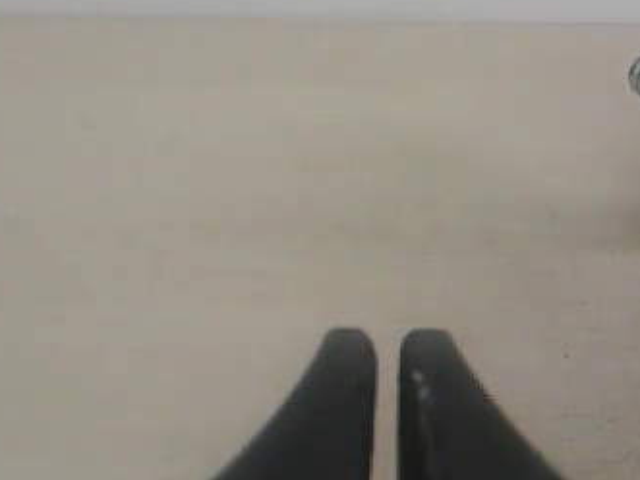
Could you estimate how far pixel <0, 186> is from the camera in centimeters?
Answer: 52.0cm
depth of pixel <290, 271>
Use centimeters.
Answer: 44.6cm
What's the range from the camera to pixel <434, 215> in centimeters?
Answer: 47.6cm
